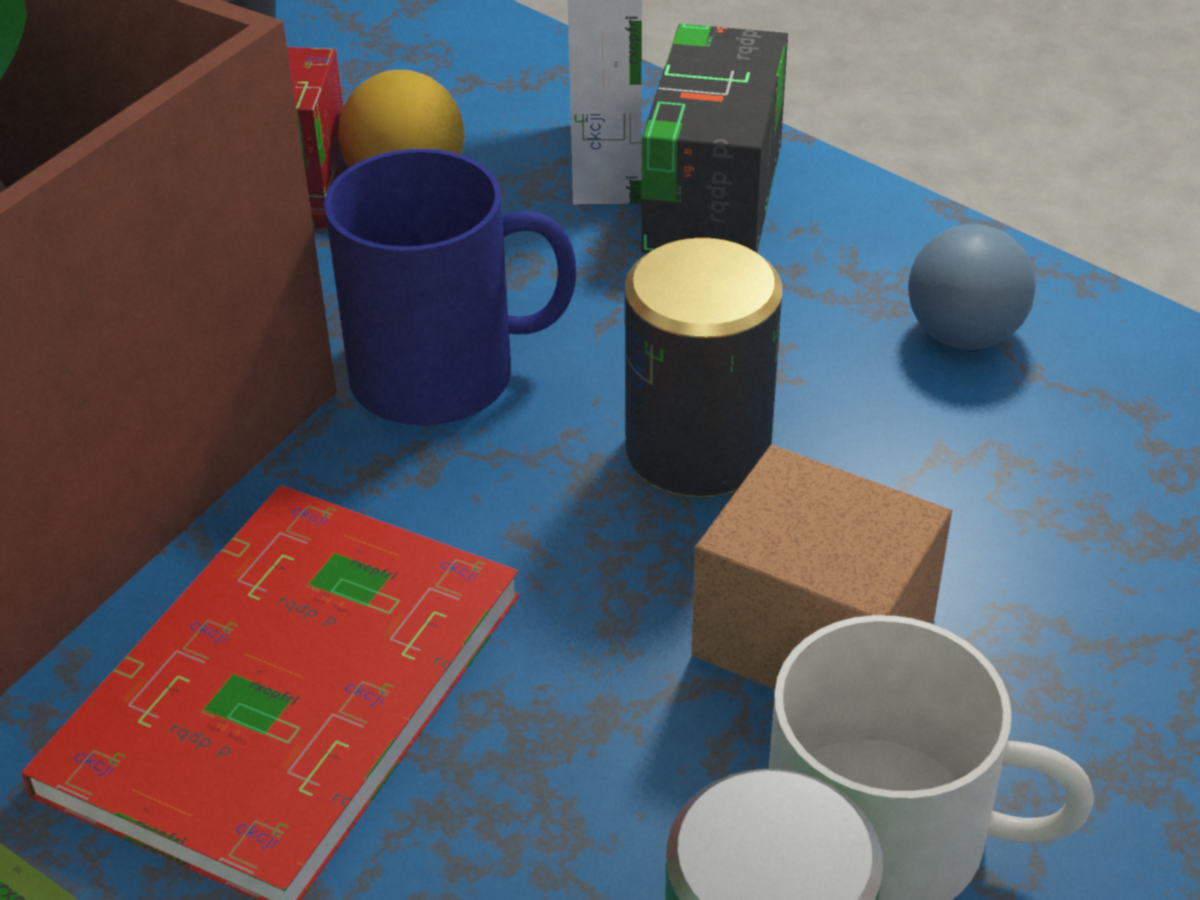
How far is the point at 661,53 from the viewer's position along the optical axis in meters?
2.753

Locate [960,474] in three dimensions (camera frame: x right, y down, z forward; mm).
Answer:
(181, 12, 920)

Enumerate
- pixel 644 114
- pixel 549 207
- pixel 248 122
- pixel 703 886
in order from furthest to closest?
1. pixel 644 114
2. pixel 549 207
3. pixel 248 122
4. pixel 703 886

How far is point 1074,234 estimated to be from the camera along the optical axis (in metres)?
2.402

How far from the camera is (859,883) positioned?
61.5 centimetres

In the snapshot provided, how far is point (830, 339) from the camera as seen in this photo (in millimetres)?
1000

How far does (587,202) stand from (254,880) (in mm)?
499

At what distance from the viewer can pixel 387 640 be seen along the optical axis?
2.692 ft

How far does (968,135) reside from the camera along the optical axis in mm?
2578

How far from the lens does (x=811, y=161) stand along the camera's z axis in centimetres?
112.8

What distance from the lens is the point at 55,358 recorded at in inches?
30.46

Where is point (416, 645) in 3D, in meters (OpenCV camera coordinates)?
(-0.082, 0.087, 0.818)

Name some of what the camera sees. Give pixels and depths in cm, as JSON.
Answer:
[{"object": "box", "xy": [809, 561], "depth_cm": 77.8}, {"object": "can", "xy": [700, 365], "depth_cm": 84.8}]

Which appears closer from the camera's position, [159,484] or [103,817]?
[103,817]

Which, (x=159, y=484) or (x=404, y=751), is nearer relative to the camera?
(x=404, y=751)

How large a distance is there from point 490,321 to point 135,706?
0.266 metres

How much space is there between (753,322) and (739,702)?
17.3 cm

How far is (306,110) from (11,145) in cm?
16.0
